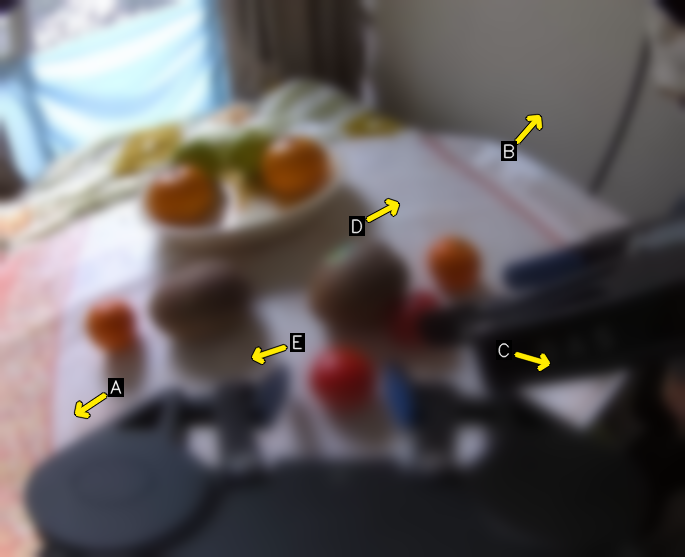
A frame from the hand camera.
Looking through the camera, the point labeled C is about 0.075m away.
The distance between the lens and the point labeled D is 0.293m.
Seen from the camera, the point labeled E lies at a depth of 0.183m.
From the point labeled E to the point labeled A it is 0.132m.
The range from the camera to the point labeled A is 0.146m.
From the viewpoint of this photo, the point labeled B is 0.626m away.
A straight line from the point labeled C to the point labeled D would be 0.243m long.
